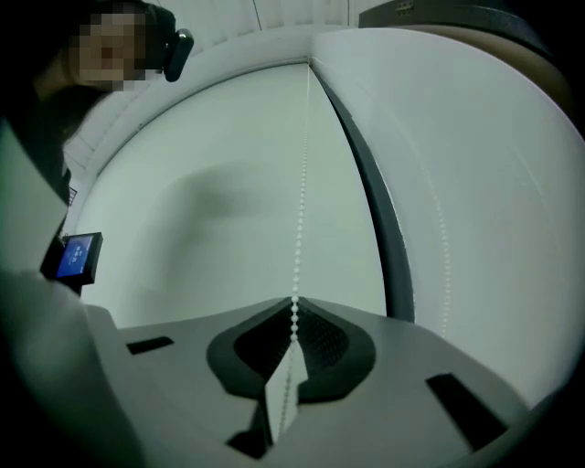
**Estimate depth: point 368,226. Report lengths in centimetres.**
24.3

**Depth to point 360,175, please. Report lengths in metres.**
0.278

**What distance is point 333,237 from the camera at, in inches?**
9.4

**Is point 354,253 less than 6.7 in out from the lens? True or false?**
false

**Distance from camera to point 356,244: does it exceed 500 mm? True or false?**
false

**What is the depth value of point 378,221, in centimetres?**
23.1

